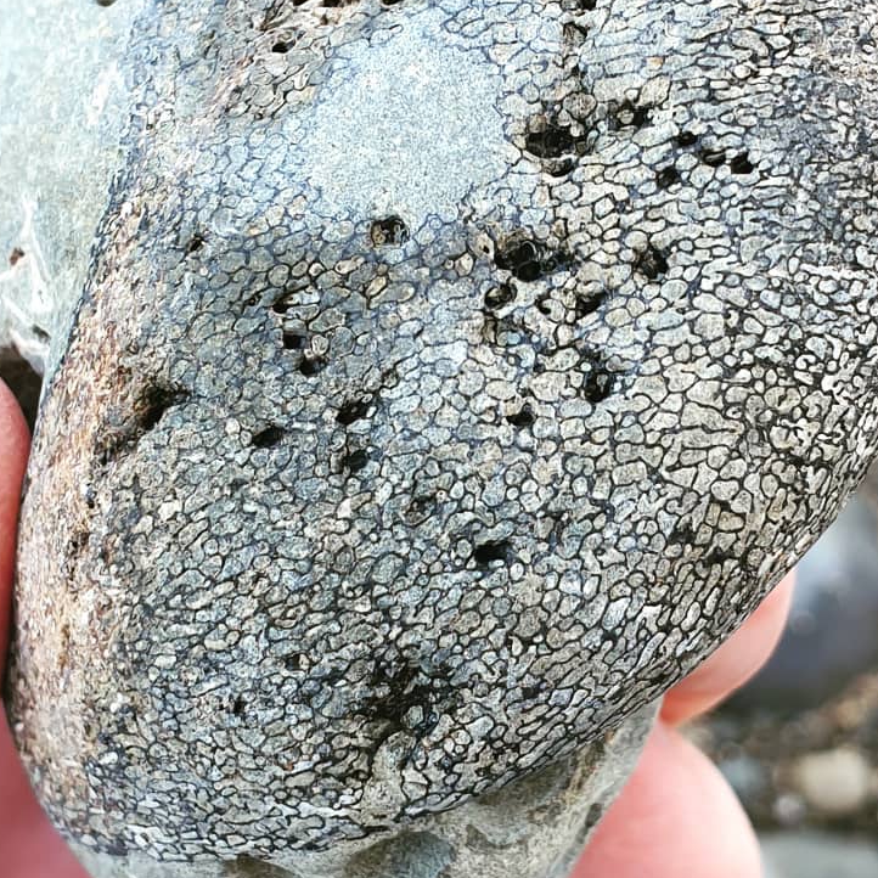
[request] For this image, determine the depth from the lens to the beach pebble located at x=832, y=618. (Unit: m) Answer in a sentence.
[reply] Seen from the camera, the beach pebble located at x=832, y=618 lies at a depth of 0.480 m.
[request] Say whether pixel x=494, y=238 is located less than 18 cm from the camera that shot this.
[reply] No.
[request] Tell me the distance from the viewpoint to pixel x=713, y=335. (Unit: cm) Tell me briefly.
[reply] Measured from the camera, pixel x=713, y=335 is 29.4 cm away.
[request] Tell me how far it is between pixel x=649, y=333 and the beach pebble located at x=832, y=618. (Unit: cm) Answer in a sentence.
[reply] Between pixel x=649, y=333 and the beach pebble located at x=832, y=618, the distance is 20.6 cm.
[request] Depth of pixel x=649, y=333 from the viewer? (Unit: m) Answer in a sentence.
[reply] Seen from the camera, pixel x=649, y=333 lies at a depth of 0.295 m.
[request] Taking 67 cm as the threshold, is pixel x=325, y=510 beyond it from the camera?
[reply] No.
